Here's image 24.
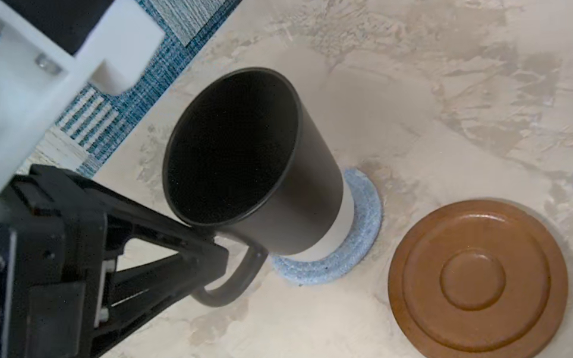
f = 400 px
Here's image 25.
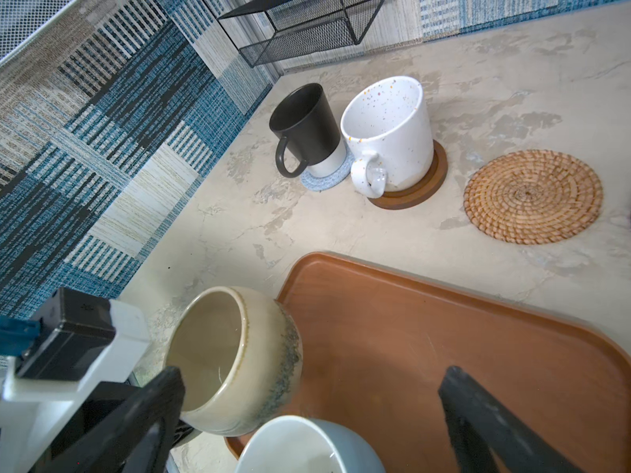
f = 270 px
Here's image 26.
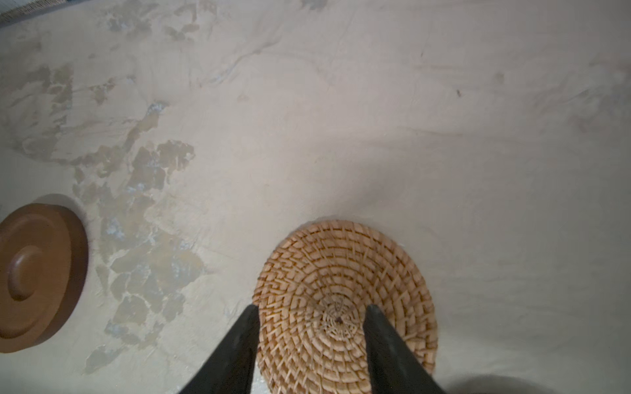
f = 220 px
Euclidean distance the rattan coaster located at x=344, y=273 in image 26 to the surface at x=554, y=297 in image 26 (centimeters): 10.3
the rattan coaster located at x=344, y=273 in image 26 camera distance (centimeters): 13.0
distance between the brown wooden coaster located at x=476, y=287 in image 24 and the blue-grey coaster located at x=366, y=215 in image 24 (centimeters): 10.0
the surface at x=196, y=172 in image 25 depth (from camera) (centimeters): 70.8
